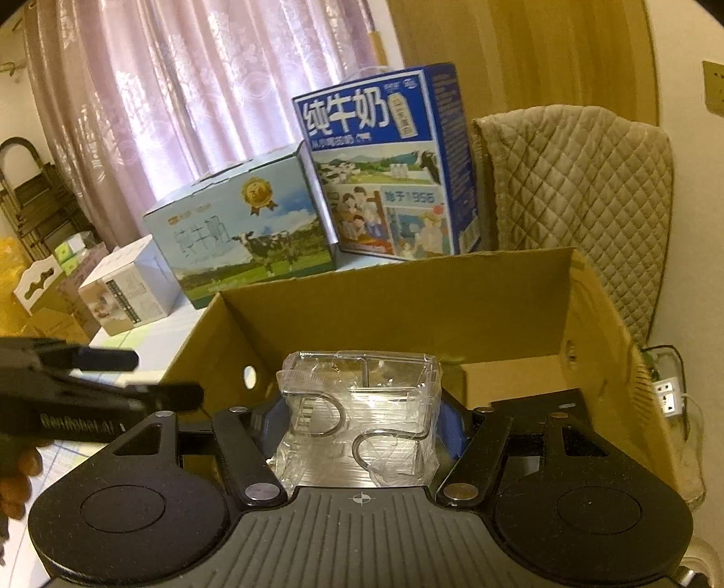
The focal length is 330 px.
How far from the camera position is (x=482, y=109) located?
43.6 cm

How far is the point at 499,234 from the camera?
0.507 meters

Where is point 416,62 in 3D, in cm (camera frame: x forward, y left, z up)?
(40.2, -8.4, 37.8)

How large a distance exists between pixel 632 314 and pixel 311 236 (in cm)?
67.0

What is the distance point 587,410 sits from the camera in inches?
8.26

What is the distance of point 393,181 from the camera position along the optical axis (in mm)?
422

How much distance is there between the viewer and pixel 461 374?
0.316 meters

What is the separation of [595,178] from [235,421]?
609 millimetres

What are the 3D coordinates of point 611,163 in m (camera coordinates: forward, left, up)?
(0.415, -0.425, 0.254)

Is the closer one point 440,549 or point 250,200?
point 440,549

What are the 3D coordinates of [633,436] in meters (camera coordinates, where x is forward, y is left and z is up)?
(0.135, -0.153, -0.069)

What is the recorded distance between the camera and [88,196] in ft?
4.465

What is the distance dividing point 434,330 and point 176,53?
4.958 ft

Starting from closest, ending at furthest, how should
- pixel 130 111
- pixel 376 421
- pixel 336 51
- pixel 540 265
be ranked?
pixel 376 421 → pixel 540 265 → pixel 336 51 → pixel 130 111

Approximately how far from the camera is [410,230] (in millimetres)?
462

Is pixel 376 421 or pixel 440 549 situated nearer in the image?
pixel 440 549

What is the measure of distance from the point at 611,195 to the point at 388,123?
1.341 feet

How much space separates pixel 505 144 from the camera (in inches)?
16.49

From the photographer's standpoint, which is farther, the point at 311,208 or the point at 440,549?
the point at 311,208

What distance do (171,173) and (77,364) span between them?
4.861 ft

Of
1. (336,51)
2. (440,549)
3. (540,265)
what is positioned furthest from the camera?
(336,51)

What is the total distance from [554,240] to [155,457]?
0.579 m

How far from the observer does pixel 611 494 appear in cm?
4.7
